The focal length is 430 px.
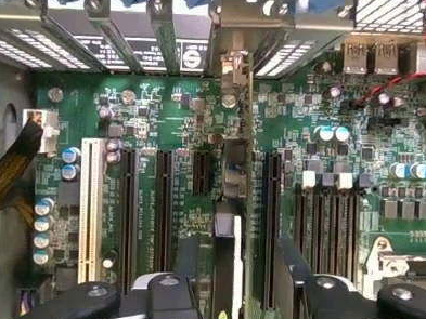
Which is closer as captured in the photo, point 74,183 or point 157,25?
point 157,25

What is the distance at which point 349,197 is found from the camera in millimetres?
247

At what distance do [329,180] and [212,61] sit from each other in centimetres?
9.3

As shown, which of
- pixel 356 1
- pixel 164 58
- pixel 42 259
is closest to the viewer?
pixel 356 1

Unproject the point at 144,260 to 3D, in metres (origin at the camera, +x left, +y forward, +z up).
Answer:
(0.039, 0.246, -0.058)

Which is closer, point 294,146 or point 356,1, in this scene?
point 356,1

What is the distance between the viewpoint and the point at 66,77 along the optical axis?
24.3 cm

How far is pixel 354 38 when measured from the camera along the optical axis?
22.3 centimetres

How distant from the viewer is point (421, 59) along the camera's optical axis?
224mm

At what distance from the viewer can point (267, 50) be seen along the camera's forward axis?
0.174 metres

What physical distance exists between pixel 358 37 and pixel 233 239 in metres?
0.127

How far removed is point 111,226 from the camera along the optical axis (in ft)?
0.803

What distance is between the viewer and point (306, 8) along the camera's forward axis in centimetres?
13.7

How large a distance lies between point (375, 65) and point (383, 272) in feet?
0.394

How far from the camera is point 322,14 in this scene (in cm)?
13.8

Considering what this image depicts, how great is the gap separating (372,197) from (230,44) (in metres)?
0.142

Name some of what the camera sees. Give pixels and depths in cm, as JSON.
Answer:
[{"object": "gpu", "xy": [227, 249], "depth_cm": 17.4}]

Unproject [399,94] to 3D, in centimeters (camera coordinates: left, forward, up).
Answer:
(-11.0, 25.0, 3.8)
